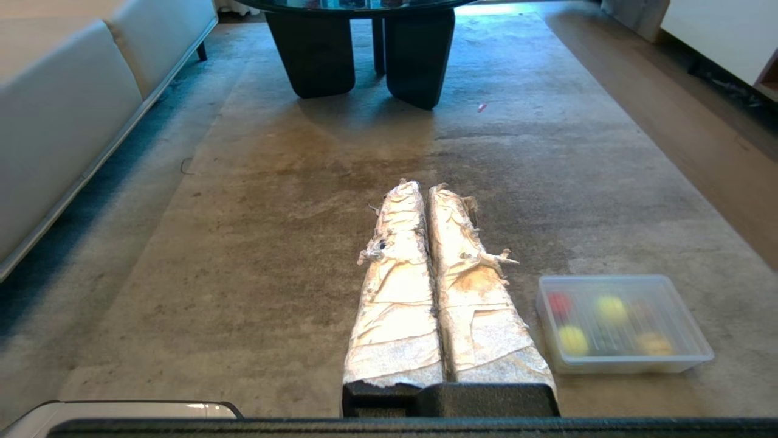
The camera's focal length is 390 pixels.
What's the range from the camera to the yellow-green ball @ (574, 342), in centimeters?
Approximately 74.8 cm.
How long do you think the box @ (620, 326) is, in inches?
Approximately 12.2 in.
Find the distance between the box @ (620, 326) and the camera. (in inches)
Approximately 31.3 in.
